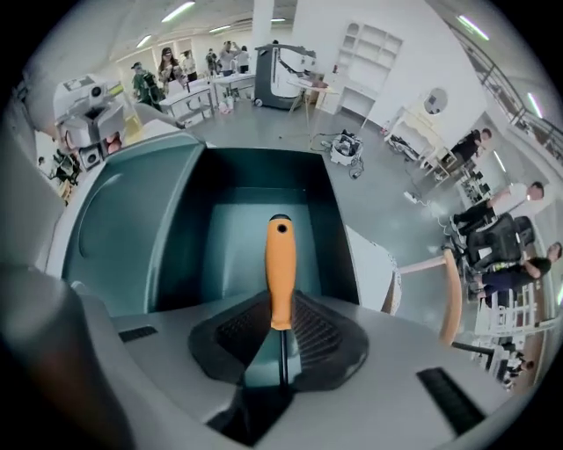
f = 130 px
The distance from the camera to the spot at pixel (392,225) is 4 feet.
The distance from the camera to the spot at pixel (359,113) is 7 feet.
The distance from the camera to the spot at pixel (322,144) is 5 feet.
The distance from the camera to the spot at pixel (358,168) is 4 feet.
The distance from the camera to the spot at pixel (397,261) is 3 feet.
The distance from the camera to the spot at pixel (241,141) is 4 feet.
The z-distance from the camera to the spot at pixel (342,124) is 6 feet.
